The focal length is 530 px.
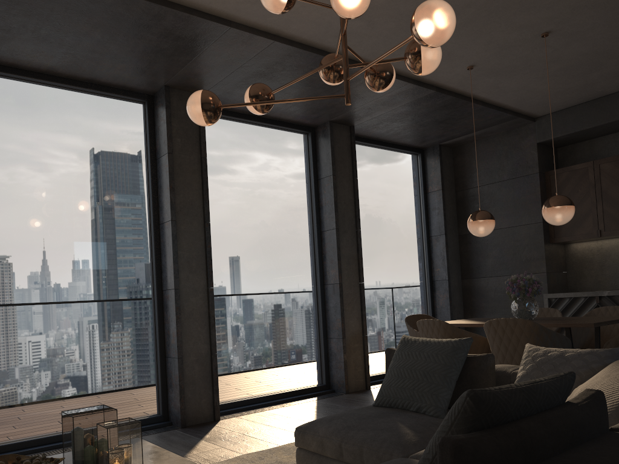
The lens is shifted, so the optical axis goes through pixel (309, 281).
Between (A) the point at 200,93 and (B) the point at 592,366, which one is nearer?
(B) the point at 592,366

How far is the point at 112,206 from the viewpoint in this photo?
465cm

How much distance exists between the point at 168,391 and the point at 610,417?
12.2ft

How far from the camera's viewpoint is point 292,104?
536cm

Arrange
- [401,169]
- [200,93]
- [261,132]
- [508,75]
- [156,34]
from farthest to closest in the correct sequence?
1. [401,169]
2. [261,132]
3. [508,75]
4. [156,34]
5. [200,93]

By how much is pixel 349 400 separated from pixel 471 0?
3.66 meters

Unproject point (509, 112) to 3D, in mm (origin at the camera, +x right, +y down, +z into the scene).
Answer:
(2266, -1903, 6037)

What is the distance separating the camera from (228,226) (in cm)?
536

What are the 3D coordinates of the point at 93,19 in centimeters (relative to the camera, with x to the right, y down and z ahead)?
(-145, -176, 359)

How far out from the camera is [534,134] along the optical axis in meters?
6.38

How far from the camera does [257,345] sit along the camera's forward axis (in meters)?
5.47

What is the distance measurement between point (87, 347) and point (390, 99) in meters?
3.69

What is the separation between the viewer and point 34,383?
4.18m

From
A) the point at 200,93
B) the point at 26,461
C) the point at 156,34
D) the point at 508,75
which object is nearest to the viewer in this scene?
the point at 26,461

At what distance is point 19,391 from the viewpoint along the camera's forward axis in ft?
13.5

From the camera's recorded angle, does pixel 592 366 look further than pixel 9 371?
No

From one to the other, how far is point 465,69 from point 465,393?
4.27m

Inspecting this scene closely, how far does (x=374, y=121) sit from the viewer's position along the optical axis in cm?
600

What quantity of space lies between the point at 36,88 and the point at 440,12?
11.5 feet

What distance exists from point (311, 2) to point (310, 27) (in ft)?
4.27

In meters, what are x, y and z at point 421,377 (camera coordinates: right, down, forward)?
(0.62, 0.54, 2.97)

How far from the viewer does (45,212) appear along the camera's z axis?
4.31 meters

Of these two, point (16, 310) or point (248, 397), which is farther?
point (248, 397)
